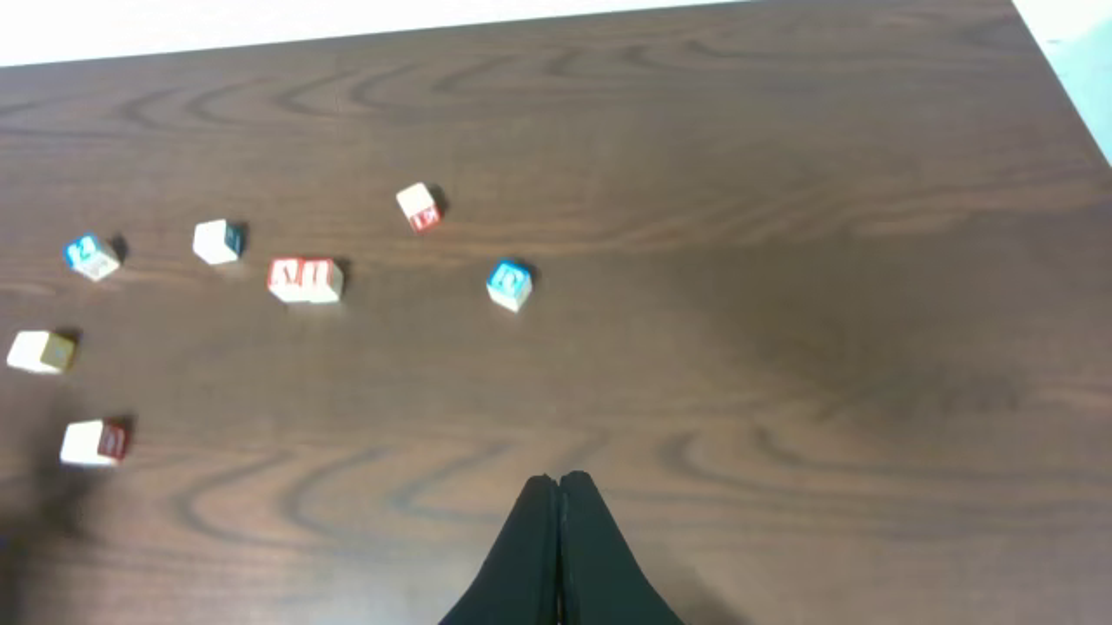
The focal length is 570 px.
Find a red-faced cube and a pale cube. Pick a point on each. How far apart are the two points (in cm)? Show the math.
Red-faced cube: pixel (414, 198), depth ≈ 56.2 cm
Pale cube: pixel (218, 236), depth ≈ 55.9 cm
Difference across the image ≈ 20.0 cm
Depth difference = 56.2 − 55.9 = 0.3 cm
Distance = √(difference across the image² + depth difference²) = √(20.0² + 0.3²) = 20.0 cm
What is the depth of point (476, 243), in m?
0.569
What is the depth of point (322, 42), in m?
0.706
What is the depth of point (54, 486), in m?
0.497
